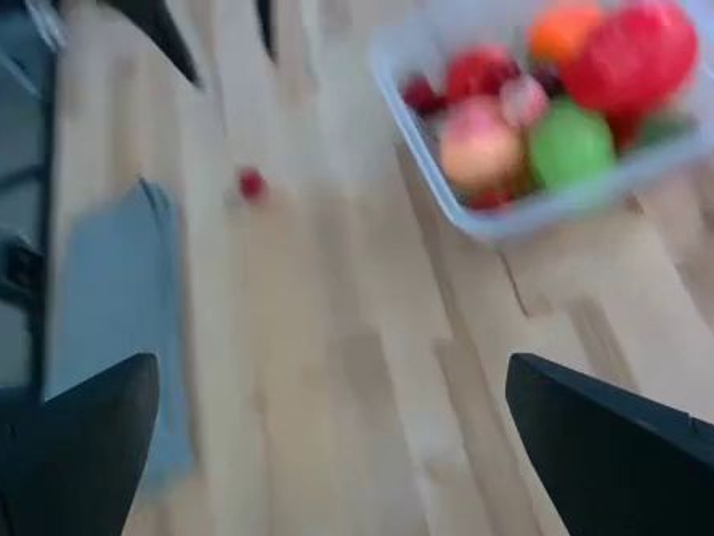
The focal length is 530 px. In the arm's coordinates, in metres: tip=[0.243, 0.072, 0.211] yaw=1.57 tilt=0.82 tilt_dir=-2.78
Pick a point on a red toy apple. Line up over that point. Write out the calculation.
Red toy apple: pixel (631, 69)
Going straight down, the gripper lands at: (459, 458)
Error right in the image: about 0.116 m
Error up in the image: about 0.183 m
Image right, in the arm's axes = (cos(yaw), sin(yaw)) = (cos(1.57), sin(1.57)) = (0.001, 1.000)
Image up, in the arm's axes = (-sin(yaw), cos(yaw)) = (-1.000, 0.001)
Move = error right * image right + error up * image up = 0.116 * (0.001, 1.000) + 0.183 * (-1.000, 0.001) = (-0.183, 0.116) m
Target = tip + move = (0.243, 0.072) + (-0.183, 0.116) = (0.060, 0.188) m
Distance to move = sqrt((-0.183)^2 + 0.116^2) = 0.217 m
Lined up before moving (within 0.02 m)? 0.217 >= 0.02, so no
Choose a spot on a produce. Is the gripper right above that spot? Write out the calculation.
Produce: pixel (570, 137)
Going straight down, the gripper lands at: (459, 458)
Error right in the image: about 0.086 m
Error up in the image: about 0.169 m
Image right, in the arm's axes = (cos(yaw), sin(yaw)) = (cos(1.57), sin(1.57)) = (0.001, 1.000)
Image up, in the arm's axes = (-sin(yaw), cos(yaw)) = (-1.000, 0.001)
Move = error right * image right + error up * image up = 0.086 * (0.001, 1.000) + 0.169 * (-1.000, 0.001) = (-0.169, 0.086) m
Target = tip + move = (0.243, 0.072) + (-0.169, 0.086) = (0.074, 0.158) m
Distance to move = sqrt((-0.169)^2 + 0.086^2) = 0.190 m
Lined up (within 0.02 m)? 0.190 >= 0.02, so no
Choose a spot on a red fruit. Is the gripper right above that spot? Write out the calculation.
Red fruit: pixel (482, 69)
Going straight down, the gripper lands at: (459, 458)
Error right in the image: about 0.047 m
Error up in the image: about 0.239 m
Image right, in the arm's axes = (cos(yaw), sin(yaw)) = (cos(1.57), sin(1.57)) = (0.001, 1.000)
Image up, in the arm's axes = (-sin(yaw), cos(yaw)) = (-1.000, 0.001)
Move = error right * image right + error up * image up = 0.047 * (0.001, 1.000) + 0.239 * (-1.000, 0.001) = (-0.239, 0.047) m
Target = tip + move = (0.243, 0.072) + (-0.239, 0.047) = (0.004, 0.119) m
Distance to move = sqrt((-0.239)^2 + 0.047^2) = 0.244 m
Lined up (within 0.02 m)? 0.244 >= 0.02, so no
